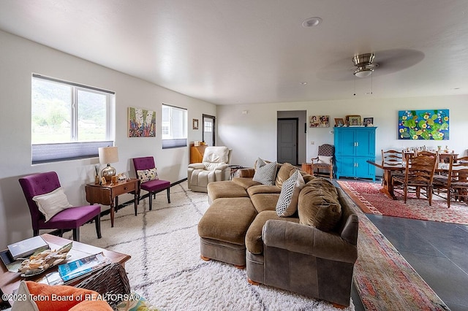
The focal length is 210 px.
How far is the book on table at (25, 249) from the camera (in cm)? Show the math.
Edges: (10, 253), (46, 241)
Real size ≈ 29.1 cm
Size in pixels = √((46 − 10)² + (253 − 241)²) = 38 px
Depth = focal length × real size / size in pixels = 210 × 29.1 / 38 = 160.8 cm
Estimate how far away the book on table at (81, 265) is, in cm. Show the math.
Edges: (60, 276), (108, 258)
Real size ≈ 34.7 cm
Size in pixels = √((108 − 60)² + (276 − 258)²) = 51 px
Depth = focal length × real size / size in pixels = 210 × 34.7 / 51 = 142.9 cm
